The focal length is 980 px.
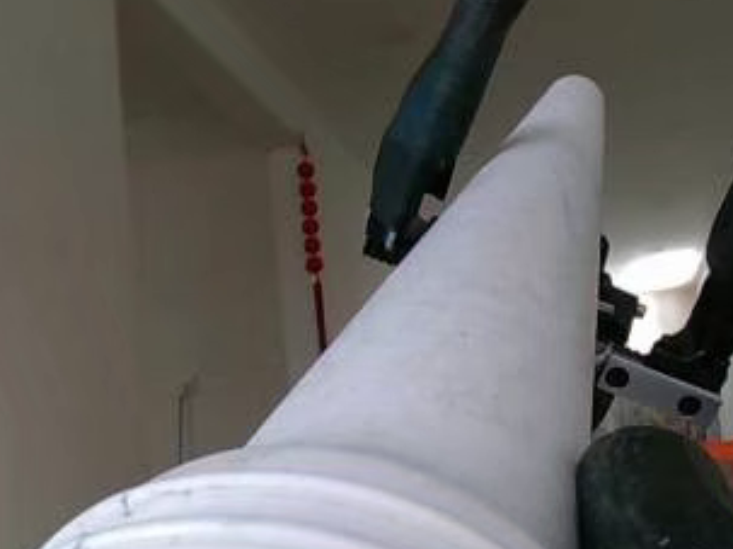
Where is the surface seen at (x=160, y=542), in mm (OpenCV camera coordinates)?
(-15, 20, 74)

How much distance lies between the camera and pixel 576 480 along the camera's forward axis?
0.284 ft

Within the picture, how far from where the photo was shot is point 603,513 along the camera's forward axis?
76mm

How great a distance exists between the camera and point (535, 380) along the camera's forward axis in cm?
10.0

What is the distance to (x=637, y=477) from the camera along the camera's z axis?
0.256ft

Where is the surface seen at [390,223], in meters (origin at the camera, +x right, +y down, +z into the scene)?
(0.006, -0.011, 0.214)

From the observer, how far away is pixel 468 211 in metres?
0.16

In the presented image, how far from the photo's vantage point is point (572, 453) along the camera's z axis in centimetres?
9.3

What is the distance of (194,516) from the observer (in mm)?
76

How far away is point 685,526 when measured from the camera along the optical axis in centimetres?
7.1

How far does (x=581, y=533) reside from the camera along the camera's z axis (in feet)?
0.26

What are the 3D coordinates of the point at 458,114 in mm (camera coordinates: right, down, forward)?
(21, -34, 215)
